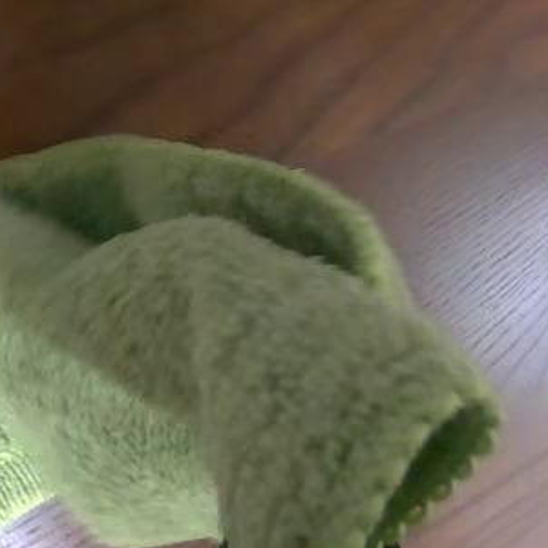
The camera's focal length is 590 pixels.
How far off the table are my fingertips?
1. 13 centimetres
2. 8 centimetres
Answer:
1
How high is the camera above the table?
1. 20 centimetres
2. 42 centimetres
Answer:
1
